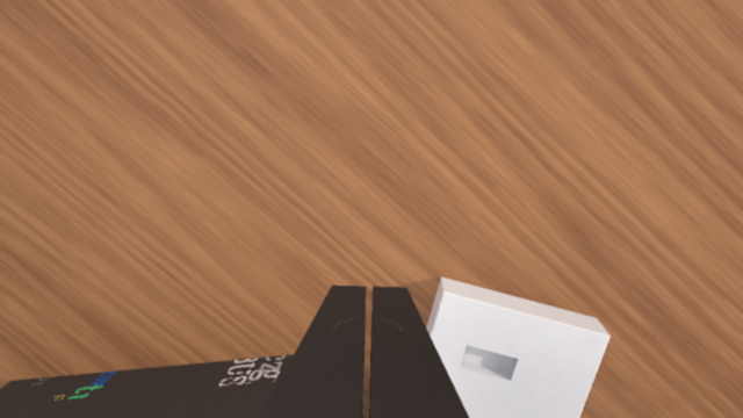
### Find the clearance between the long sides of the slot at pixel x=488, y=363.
9mm

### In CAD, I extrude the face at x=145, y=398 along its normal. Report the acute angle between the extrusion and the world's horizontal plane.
0 degrees

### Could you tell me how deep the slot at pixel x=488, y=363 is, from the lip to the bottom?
6mm

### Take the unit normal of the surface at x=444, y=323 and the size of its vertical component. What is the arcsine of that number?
90 degrees

